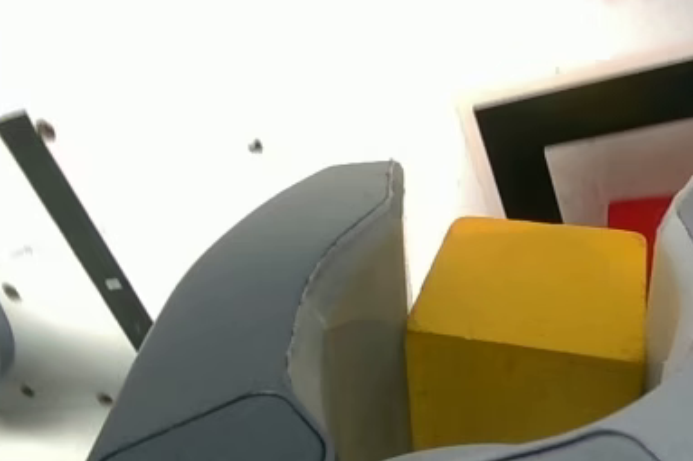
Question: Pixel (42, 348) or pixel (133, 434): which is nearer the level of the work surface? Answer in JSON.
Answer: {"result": "pixel (42, 348)"}

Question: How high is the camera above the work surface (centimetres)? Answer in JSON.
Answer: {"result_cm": 20.7}

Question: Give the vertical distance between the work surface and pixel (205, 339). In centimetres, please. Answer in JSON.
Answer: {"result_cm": 15.2}

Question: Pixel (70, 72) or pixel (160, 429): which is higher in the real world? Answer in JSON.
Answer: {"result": "pixel (160, 429)"}

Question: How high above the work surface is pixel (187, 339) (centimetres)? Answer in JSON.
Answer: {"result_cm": 15.3}

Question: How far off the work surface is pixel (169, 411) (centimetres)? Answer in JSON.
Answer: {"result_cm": 16.3}

